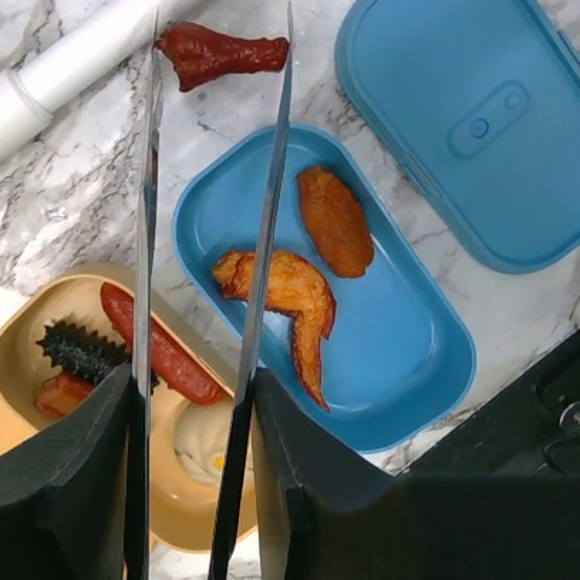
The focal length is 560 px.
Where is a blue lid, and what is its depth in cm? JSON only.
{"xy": [454, 66], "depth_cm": 29.5}
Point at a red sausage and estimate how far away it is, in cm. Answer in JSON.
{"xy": [182, 373], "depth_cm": 31.9}
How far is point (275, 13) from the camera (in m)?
0.294
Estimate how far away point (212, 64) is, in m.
0.272
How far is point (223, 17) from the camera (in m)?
0.294
